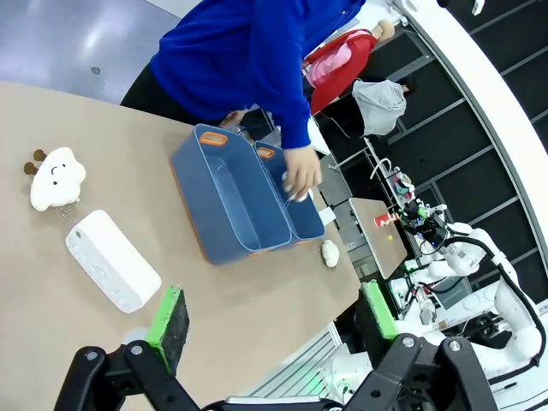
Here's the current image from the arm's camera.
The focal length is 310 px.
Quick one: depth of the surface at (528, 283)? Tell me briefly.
Looking through the camera, the surface at (528, 283) is about 3.53 m away.
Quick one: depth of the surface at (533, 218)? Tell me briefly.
Looking through the camera, the surface at (533, 218) is about 3.37 m away.
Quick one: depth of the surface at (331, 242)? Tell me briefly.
Looking through the camera, the surface at (331, 242) is about 1.03 m away.
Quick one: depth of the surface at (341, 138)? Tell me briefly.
Looking through the camera, the surface at (341, 138) is about 3.43 m away.
